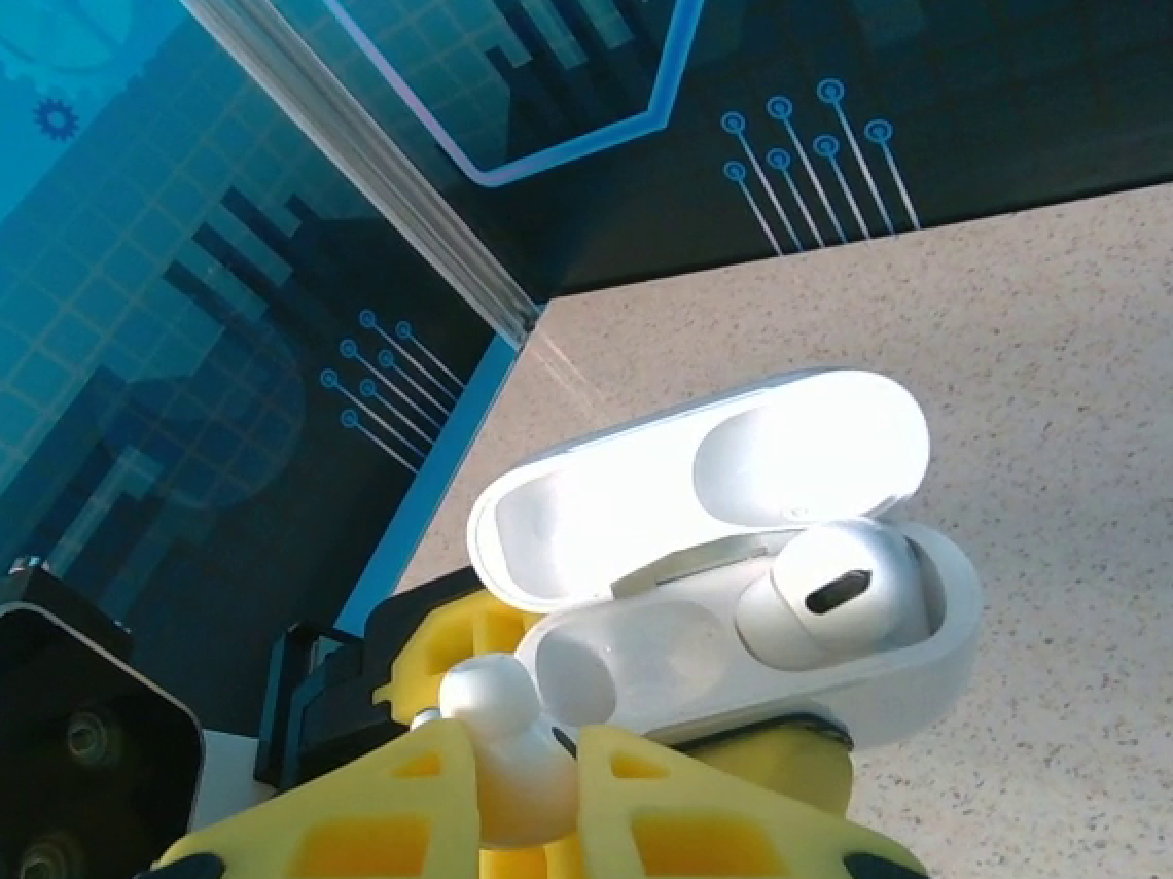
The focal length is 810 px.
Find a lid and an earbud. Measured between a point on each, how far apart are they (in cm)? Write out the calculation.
Lid: at (799, 449), depth ≈ 10.4 cm
Earbud: at (836, 600), depth ≈ 9.4 cm
Gap in the image plane ≈ 1.8 cm
Depth gap = 10.4 − 9.4 = 1.0 cm
Total distance = √(gap in the image plane² + depth gap²) = √(1.8² + 1.0²) = 2.1 cm
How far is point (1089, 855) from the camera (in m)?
0.32
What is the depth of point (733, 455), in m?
0.10
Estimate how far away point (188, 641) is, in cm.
68.2
